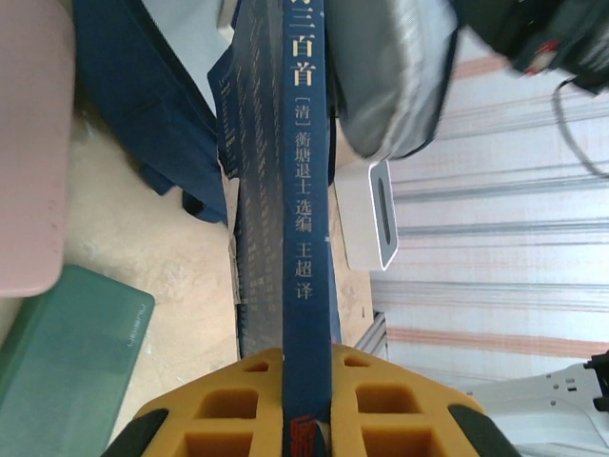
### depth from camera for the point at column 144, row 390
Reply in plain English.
The camera depth at the point at column 144, row 390 is 271 mm.

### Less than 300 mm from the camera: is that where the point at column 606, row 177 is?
no

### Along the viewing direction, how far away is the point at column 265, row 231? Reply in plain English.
The camera depth at the point at column 265, row 231 is 114 mm.

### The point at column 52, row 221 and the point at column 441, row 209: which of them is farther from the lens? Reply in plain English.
Out of the point at column 52, row 221 and the point at column 441, row 209, the one further from the camera is the point at column 441, row 209.

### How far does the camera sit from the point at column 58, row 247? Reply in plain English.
Looking through the camera, the point at column 58, row 247 is about 196 mm away.

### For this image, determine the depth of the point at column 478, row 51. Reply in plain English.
The point at column 478, row 51 has a depth from the camera of 648 mm.

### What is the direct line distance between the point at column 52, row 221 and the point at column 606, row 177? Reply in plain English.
Going straight from the point at column 52, row 221 to the point at column 606, row 177 covers 750 mm.

